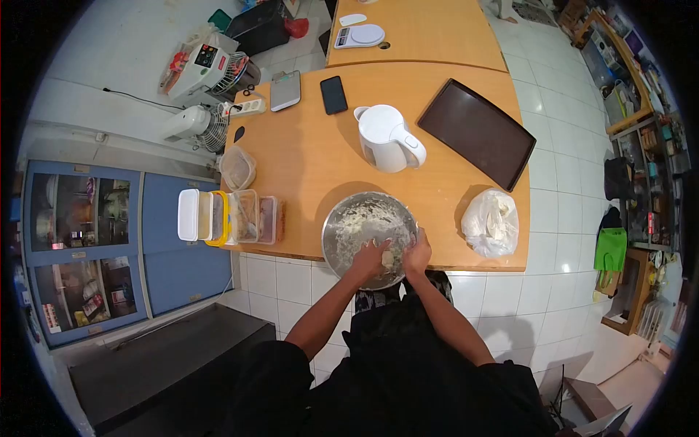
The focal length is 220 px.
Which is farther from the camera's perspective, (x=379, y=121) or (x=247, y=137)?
(x=247, y=137)

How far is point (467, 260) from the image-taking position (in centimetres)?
62.0

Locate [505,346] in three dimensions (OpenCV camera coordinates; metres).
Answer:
(1.117, 0.883, 1.194)

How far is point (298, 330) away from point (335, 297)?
0.111m

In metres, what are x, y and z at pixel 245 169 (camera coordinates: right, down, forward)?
(-0.400, -0.208, 0.735)

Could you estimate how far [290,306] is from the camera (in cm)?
164.5

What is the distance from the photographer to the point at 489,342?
123.4 cm

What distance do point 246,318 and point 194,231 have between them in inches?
57.66

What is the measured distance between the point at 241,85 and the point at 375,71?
108.1 centimetres

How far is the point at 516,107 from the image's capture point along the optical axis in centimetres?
55.7

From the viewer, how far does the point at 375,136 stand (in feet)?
1.558

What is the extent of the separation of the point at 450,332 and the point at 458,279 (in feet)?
3.473

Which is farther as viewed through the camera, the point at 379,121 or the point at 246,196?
the point at 246,196

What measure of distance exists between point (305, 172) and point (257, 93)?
0.466 meters

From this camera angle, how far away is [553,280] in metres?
1.087

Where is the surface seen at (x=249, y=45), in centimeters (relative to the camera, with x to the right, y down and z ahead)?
(-97.1, -168.3, 138.7)

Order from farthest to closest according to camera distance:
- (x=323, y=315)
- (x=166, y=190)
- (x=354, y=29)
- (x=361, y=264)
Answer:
1. (x=166, y=190)
2. (x=354, y=29)
3. (x=361, y=264)
4. (x=323, y=315)

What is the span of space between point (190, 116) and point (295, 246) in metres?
1.039

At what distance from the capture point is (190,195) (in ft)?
1.715

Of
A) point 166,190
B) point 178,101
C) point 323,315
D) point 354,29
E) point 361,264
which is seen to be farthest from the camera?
point 166,190

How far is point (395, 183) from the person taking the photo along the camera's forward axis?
2.217 ft

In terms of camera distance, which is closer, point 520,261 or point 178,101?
point 520,261

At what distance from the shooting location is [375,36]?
2.073 ft
